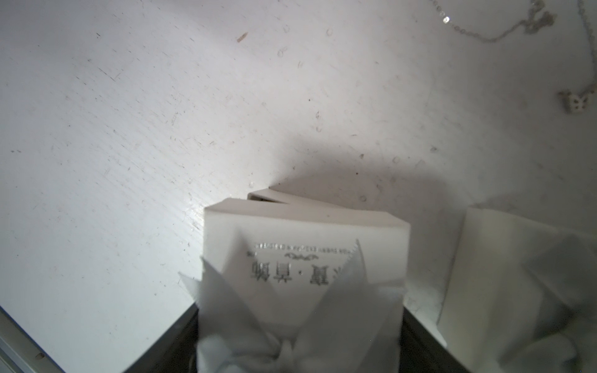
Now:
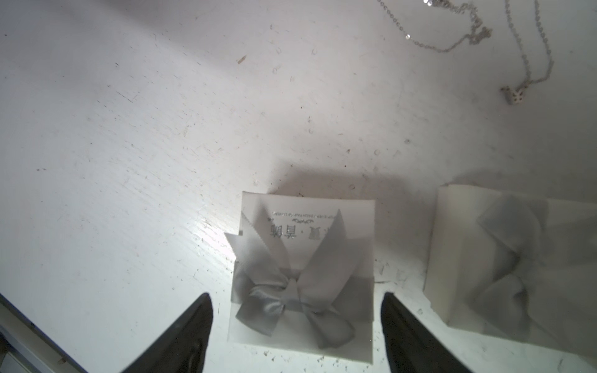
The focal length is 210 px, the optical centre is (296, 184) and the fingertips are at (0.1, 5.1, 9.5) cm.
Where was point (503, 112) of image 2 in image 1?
[558, 122]
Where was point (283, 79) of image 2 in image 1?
[290, 64]
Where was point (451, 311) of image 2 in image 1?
[476, 366]
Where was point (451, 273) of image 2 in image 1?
[479, 319]
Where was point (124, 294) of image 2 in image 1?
[103, 295]
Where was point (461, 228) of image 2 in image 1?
[497, 265]
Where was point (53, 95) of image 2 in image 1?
[28, 67]
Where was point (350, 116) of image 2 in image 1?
[367, 114]
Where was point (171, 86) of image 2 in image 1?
[159, 65]
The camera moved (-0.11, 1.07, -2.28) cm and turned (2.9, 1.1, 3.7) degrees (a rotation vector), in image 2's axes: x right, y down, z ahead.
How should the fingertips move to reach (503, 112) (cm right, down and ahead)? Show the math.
Same point in image 1: (558, 122)
Lens distortion: small
Corrected for the turn = (558, 122) rotated by (-2.9, -1.1, -3.7) degrees = (540, 119)
Disparity in x = 540 - 503 = 37 px
Pixels from centre = 540 - 296 = 244 px
Depth = (focal length * move right - pixels from centre * move ahead) / disparity = (210 * (-0.11) - 244 * (-2.28)) / 37 = (-23.1 - (-556.32)) / 37 = 533.22 / 37 = 14.4 cm
Right of the camera ~ 14.3 cm
Down from the camera ~ -4.6 cm
Offset = (right, down, depth) - fingertips = (14.3, -4.6, 14.4) - (0.1, 5.1, 9.5) = (14.2, -9.7, 4.9) cm
Between the fingers? no
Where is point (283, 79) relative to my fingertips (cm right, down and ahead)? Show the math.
Same point in image 1: (290, 64)
Lens distortion: small
Corrected for the turn = (290, 64) rotated by (-2.9, -1.1, -3.7) degrees = (279, 78)
Disparity in x = 279 - 283 = -4 px, too small to triangulate
Depth ~ 15.9 cm
Right of the camera ~ -1.0 cm
Down from the camera ~ -7.4 cm
Offset = (right, down, depth) - fingertips = (-1.0, -7.4, 15.9) - (0.1, 5.1, 9.5) = (-1.1, -12.5, 6.4) cm
Between the fingers? no
